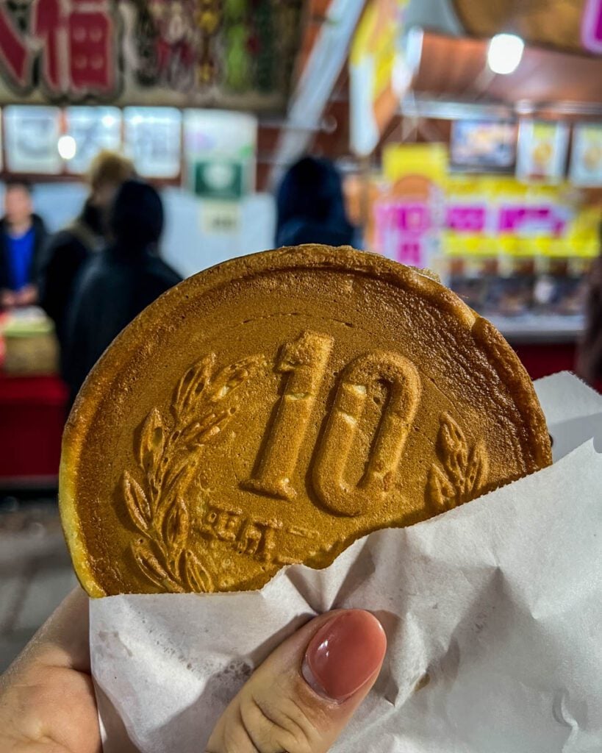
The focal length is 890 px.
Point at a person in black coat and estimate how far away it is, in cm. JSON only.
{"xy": [117, 280], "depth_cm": 293.5}
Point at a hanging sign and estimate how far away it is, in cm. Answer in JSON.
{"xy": [542, 152], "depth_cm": 481.9}
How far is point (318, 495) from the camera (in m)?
1.352
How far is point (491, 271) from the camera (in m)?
5.074
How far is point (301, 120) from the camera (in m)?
4.858
